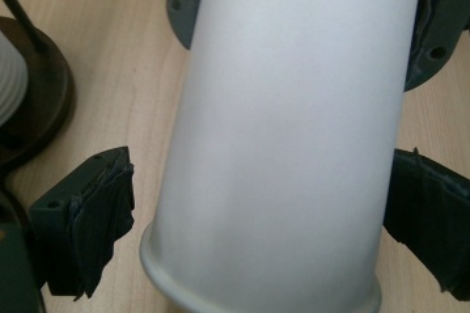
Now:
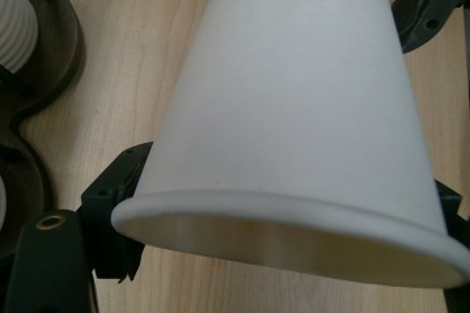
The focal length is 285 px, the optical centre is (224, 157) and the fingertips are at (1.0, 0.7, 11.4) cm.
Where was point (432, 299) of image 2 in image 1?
out of view
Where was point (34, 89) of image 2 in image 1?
[21, 140]
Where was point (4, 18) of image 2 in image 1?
out of view
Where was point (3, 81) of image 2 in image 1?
out of view
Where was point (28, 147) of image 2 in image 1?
[11, 200]
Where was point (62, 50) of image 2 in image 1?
[51, 99]
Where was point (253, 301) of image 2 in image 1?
out of view
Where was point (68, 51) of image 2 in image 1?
[57, 100]
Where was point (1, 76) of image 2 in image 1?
out of view
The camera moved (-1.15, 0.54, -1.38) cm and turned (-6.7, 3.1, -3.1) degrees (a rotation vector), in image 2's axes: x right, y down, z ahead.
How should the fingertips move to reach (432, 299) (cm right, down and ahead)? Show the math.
In image 1: out of view, so can't triangulate
Estimated depth ≈ 18.7 cm
Right of the camera ≈ 13.8 cm
Down from the camera ≈ 9.4 cm
Offset = (right, down, depth) - fingertips = (13.8, 9.4, 18.7) - (1.0, 0.7, 11.4) = (12.8, 8.7, 7.3) cm
Between the fingers? no
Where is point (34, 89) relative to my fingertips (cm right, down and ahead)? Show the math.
In image 1: (21, 140)
Lens distortion: small
With the camera's turn undone = (21, 140) rotated by (6.7, -3.1, 3.1) degrees = (-5, 93)
Shift in x = -5 - 34 = -39 px
Pixels from centre = -5 - 224 = -229 px
Depth = (focal length * move right - pixels from centre * move ahead) / shift = (285 * (-1.15) - (-229) * (-1.38)) / (-39) = (-327.75 - 316.02) / (-39) = -643.77 / (-39) = 16.5 cm
Right of the camera = (x - centre x) * depth / focal length = (34 - 224) * 16.5 / 285 = -11.0 cm
Down from the camera = (y - centre y) * depth / focal length = (89 - 157) * 16.5 / 285 = -3.9 cm
Offset = (right, down, depth) - fingertips = (-11.0, -3.9, 16.5) - (1.0, 0.7, 11.4) = (-12.0, -4.6, 5.1) cm
Between the fingers? no
